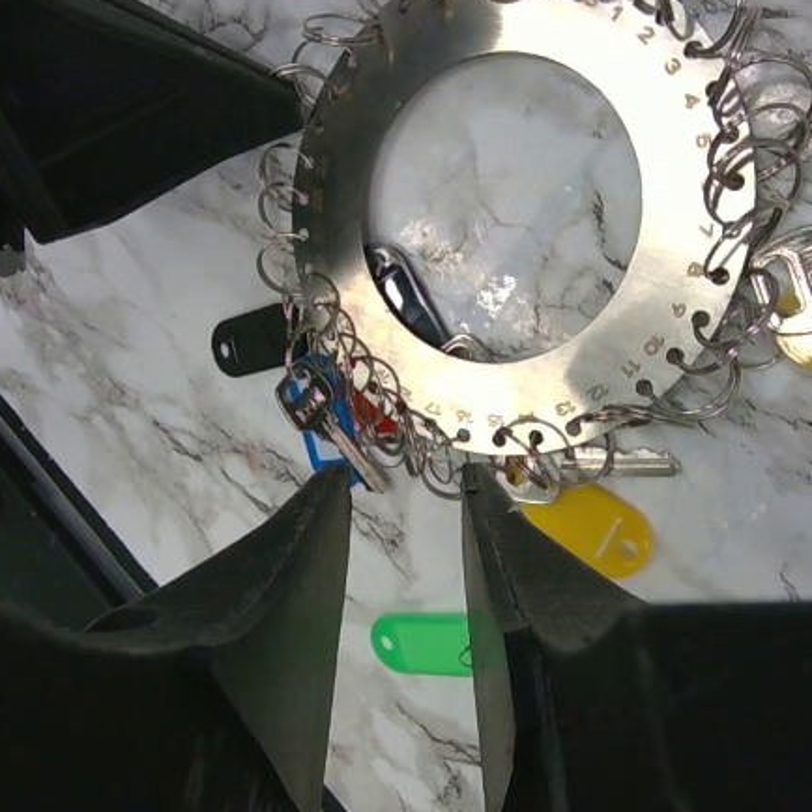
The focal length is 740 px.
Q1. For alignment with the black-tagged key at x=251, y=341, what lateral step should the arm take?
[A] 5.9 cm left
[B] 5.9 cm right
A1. [A]

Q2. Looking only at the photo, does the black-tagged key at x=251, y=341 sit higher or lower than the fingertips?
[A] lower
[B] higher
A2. [B]

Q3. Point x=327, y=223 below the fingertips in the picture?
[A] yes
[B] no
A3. [B]

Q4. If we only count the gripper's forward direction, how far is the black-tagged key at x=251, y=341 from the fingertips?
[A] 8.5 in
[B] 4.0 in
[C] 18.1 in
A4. [B]

